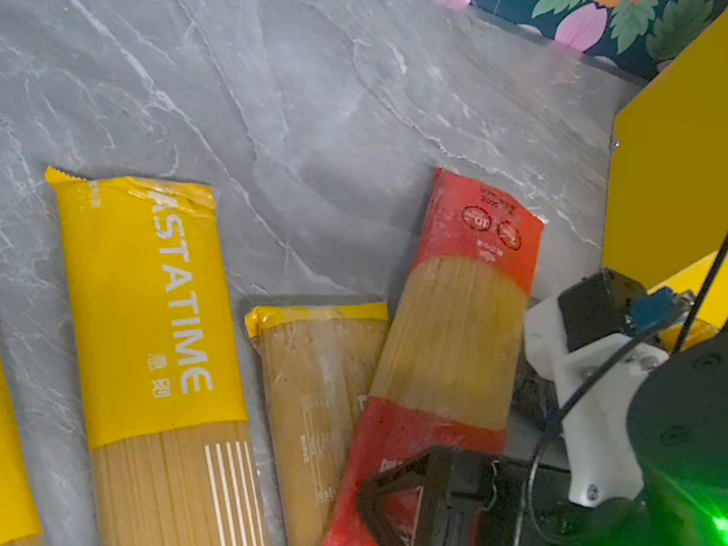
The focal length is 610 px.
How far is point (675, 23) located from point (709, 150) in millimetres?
227

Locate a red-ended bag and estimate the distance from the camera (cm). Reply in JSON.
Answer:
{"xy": [454, 328], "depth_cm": 36.2}

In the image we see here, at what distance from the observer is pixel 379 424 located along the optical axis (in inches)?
12.42

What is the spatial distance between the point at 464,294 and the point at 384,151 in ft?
0.429

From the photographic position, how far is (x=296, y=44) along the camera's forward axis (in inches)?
18.53

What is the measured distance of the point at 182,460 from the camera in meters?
0.281

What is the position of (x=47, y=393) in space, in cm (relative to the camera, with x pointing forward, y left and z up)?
(29.8, 16.5, -5.9)

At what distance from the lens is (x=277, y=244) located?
15.35 inches

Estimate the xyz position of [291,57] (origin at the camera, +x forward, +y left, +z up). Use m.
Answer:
(0.462, 0.056, 0.144)

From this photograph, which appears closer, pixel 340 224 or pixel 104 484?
pixel 104 484

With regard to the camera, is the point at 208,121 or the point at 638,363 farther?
the point at 208,121

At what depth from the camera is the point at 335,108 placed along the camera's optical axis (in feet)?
1.503

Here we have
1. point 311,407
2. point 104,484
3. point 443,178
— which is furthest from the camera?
point 443,178

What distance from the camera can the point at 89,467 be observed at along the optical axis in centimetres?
29.0

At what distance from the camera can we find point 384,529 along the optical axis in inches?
10.63

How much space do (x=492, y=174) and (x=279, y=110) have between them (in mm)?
170

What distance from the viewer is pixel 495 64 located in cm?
54.8

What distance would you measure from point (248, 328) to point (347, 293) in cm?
7.5
